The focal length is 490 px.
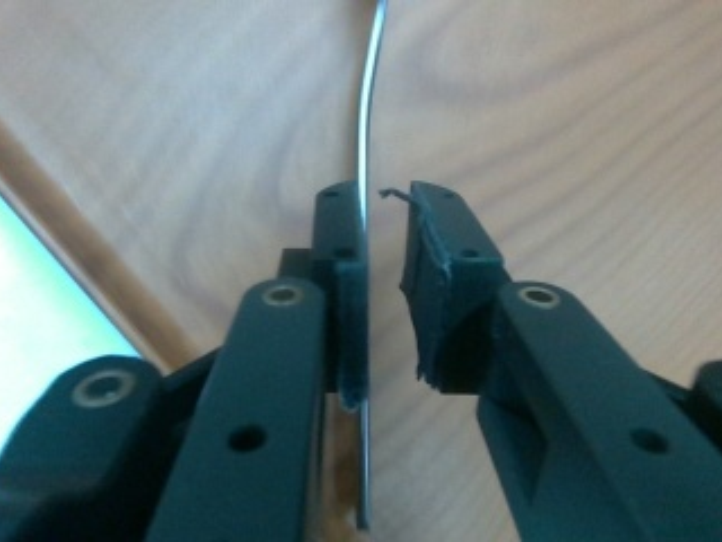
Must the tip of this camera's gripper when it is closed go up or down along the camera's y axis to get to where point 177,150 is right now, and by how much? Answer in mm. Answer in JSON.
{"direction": "up", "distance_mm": 25}

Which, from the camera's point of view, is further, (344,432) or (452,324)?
(344,432)

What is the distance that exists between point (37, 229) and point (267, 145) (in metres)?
0.06

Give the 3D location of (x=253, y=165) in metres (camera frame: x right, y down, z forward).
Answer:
(-0.027, -0.027, 0.125)

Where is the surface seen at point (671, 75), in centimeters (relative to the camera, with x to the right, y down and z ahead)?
(9.8, -6.2, 15.6)

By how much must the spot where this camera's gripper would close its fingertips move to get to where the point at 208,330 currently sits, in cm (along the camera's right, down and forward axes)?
(-4.0, 2.0, 1.4)

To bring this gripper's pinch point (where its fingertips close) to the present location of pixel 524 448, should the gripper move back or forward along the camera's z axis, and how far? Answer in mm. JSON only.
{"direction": "back", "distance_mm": 33}

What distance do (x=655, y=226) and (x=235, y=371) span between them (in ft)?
0.47

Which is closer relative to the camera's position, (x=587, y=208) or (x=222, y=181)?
(x=222, y=181)

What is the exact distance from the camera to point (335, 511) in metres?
0.13

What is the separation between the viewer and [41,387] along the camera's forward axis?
0.380 ft

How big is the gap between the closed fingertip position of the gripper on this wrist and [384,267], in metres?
0.03

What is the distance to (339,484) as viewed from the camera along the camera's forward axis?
5.12 inches

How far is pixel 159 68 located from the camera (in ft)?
0.39

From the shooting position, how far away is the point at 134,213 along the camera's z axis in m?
0.12

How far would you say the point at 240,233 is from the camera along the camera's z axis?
0.12 m

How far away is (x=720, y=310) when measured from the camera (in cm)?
16.1

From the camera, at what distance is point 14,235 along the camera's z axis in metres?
0.12

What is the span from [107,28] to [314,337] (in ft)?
0.32

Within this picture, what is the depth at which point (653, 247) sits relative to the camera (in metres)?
0.15

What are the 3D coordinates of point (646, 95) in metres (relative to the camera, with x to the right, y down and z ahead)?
(0.089, -0.055, 0.154)

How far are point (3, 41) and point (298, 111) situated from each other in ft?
0.23

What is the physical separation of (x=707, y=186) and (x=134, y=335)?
177 mm

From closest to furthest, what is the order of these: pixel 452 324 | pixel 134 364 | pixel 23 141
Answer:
pixel 134 364
pixel 452 324
pixel 23 141

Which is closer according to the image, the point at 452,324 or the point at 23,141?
the point at 452,324

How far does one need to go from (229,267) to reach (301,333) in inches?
2.28

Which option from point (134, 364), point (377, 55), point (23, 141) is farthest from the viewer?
point (377, 55)
